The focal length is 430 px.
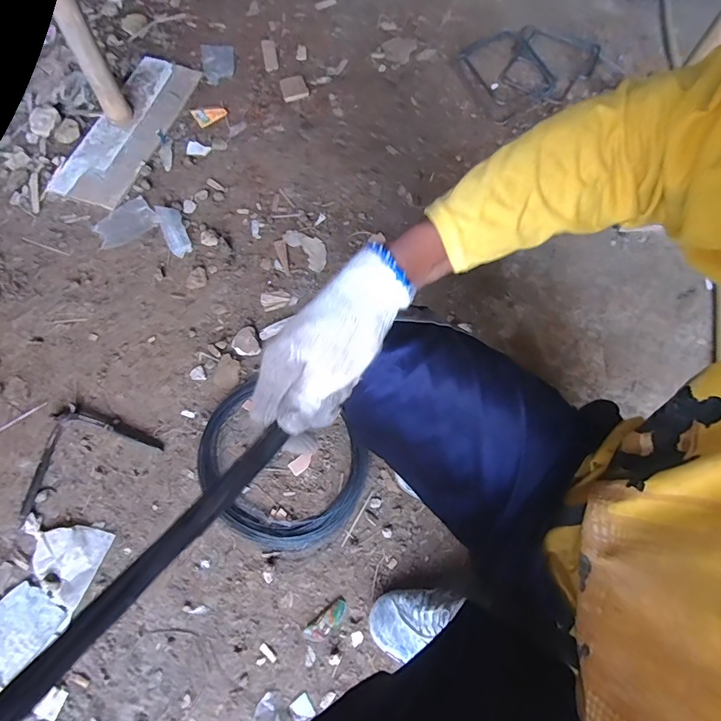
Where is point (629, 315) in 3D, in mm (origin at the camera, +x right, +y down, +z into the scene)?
(534, -89, 852)

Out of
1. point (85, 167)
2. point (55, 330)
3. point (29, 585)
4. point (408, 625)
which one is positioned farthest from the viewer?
point (85, 167)

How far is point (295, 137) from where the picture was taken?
1.143m

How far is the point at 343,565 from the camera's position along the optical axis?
0.742m

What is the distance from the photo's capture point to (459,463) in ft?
1.523

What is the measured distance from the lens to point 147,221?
1036 millimetres

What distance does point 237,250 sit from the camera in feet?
3.320

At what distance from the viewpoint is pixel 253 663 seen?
2.265 ft

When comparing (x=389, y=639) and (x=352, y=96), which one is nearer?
(x=389, y=639)

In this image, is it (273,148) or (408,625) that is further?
(273,148)

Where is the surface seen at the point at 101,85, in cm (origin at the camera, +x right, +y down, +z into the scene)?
(-64.5, -68.3, 106.6)

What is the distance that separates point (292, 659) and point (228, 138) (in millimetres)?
1214

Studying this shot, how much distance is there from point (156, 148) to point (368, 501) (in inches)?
41.47

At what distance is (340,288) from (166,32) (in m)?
1.576

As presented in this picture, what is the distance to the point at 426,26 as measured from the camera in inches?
53.43

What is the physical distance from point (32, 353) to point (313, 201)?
707mm

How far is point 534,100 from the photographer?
1.155 meters

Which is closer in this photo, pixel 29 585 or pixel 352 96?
pixel 29 585

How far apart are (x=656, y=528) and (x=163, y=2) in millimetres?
1945

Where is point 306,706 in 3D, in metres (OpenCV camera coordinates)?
(-0.085, 0.543, 0.673)

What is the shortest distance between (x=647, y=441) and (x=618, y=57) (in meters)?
1.373

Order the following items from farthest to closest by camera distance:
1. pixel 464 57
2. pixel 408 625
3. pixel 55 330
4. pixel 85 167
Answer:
pixel 464 57, pixel 85 167, pixel 55 330, pixel 408 625

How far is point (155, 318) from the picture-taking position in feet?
3.101
